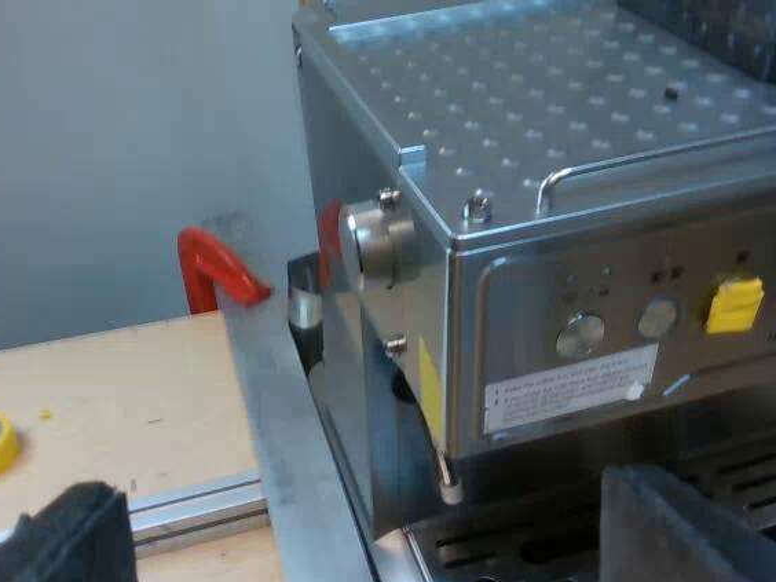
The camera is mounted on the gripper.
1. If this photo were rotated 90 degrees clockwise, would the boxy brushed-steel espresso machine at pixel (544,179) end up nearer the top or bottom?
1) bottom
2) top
1
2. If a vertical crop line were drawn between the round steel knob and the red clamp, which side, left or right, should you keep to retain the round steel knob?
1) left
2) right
2
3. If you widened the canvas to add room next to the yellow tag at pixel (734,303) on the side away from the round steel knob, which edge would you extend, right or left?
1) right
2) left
1
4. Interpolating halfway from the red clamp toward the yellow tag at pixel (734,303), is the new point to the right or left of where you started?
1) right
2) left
1
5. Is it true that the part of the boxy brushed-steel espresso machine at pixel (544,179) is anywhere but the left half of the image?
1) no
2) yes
2
